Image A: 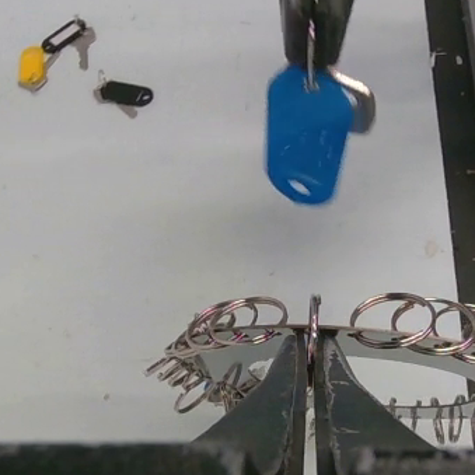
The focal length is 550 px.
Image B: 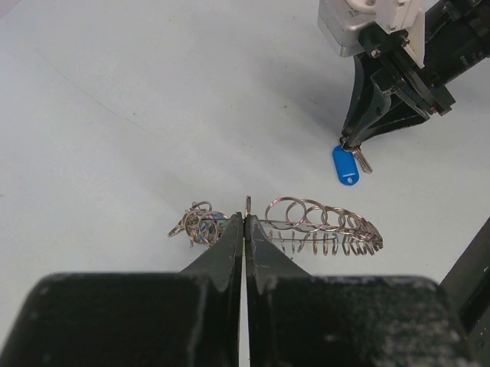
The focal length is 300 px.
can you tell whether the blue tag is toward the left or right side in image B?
Right

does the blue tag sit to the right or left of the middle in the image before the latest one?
Right

